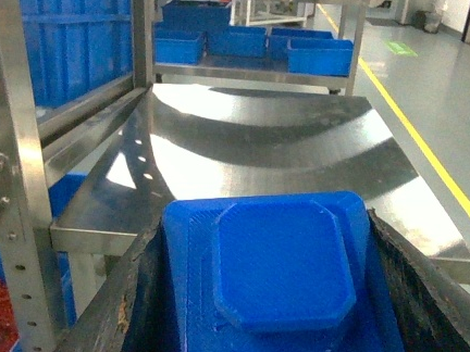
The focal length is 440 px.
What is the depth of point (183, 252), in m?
0.085
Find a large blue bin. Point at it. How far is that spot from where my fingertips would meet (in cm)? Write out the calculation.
Where the fingertips would meet: pixel (261, 239), depth: about 10.0 cm
Large blue bin: pixel (277, 304), depth: about 7.1 cm
Forward = object depth - fingertip depth = 7.1 - 10.0 = -2.9 cm
Right of the fingertips: about 0.0 cm
Down from the fingertips: about 0.4 cm
Straight-line distance = sqrt(forward^2 + right^2 + down^2) = sqrt((-2.9)^2 + 0.0^2 + 0.4^2) = 2.9 cm
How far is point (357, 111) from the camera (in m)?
1.026
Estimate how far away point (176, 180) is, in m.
0.696
